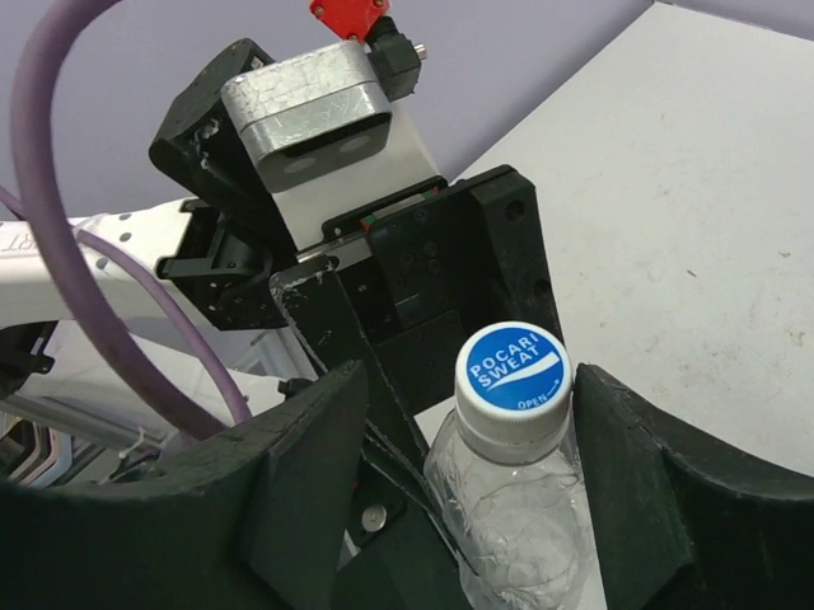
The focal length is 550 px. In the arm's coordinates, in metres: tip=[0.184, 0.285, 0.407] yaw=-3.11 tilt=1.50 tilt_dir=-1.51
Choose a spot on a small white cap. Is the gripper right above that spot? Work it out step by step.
Small white cap: at (515, 371)
Spot straight below the gripper: (468, 371)
Error right in the image ≈ 0.015 m
Error up in the image ≈ -0.005 m
Image right, in the arm's axes = (cos(yaw), sin(yaw)) = (cos(-3.11), sin(-3.11)) = (-1.000, -0.032)
Image up, in the arm's axes = (-sin(yaw), cos(yaw)) = (0.032, -1.000)
Move = error right × image right + error up × image up = 0.015 × (-1.000, -0.032) + (-0.005) × (0.032, -1.000) = (-0.015, 0.005) m
Target = tip + move = (0.184, 0.285) + (-0.015, 0.005) = (0.169, 0.290) m
Distance to move = √((-0.015)² + 0.005²) = 0.016 m
Lined up (within 0.02 m)? 0.016 < 0.02, so yes
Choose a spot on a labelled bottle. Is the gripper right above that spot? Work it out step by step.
Labelled bottle: at (504, 464)
Spot straight below the gripper: (468, 371)
Error right in the image ≈ 0.002 m
Error up in the image ≈ -0.021 m
Image right, in the arm's axes = (cos(yaw), sin(yaw)) = (cos(-3.11), sin(-3.11)) = (-1.000, -0.032)
Image up, in the arm's axes = (-sin(yaw), cos(yaw)) = (0.032, -1.000)
Move = error right × image right + error up × image up = 0.002 × (-1.000, -0.032) + (-0.021) × (0.032, -1.000) = (-0.003, 0.021) m
Target = tip + move = (0.184, 0.285) + (-0.003, 0.021) = (0.181, 0.306) m
Distance to move = √((-0.003)² + 0.021²) = 0.021 m
Lined up (within 0.02 m)? 0.021 ≥ 0.02, so no
